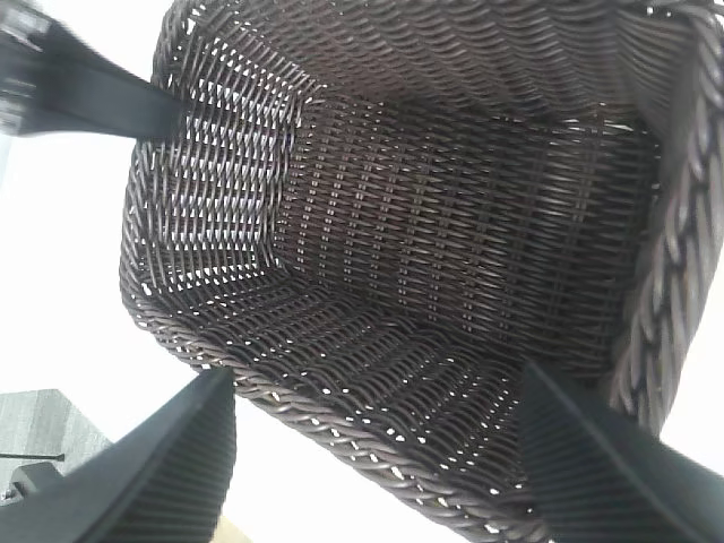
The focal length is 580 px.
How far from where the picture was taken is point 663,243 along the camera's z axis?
17.0cm

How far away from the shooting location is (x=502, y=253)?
306 mm

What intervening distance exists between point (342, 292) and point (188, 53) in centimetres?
16.9

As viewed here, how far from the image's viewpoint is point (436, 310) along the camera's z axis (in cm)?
32.5

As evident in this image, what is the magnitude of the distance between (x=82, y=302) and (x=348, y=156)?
1.031ft

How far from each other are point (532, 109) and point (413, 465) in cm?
18.8

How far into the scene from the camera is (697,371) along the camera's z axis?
24.6 cm

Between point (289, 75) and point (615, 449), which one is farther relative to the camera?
point (289, 75)

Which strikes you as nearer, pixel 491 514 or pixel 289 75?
pixel 491 514

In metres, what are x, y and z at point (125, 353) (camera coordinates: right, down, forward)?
(-0.203, 0.080, 0.492)

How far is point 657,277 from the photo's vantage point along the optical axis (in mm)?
170

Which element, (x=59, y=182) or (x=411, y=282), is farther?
(x=59, y=182)

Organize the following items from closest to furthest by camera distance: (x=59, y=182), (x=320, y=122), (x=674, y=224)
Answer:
1. (x=674, y=224)
2. (x=320, y=122)
3. (x=59, y=182)

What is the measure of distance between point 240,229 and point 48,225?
0.304m

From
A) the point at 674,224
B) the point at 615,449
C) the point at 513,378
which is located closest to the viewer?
the point at 615,449

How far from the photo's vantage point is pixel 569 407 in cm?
9.7

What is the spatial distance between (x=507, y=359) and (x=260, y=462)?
0.662ft

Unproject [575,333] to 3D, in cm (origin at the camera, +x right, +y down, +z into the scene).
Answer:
(10.1, 3.6, 28.0)

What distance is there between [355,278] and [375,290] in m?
0.016

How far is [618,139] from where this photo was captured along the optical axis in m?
0.281

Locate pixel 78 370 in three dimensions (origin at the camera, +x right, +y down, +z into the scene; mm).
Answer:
(-256, 99, 521)

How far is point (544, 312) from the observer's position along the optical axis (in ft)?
0.946

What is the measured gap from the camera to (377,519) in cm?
34.7
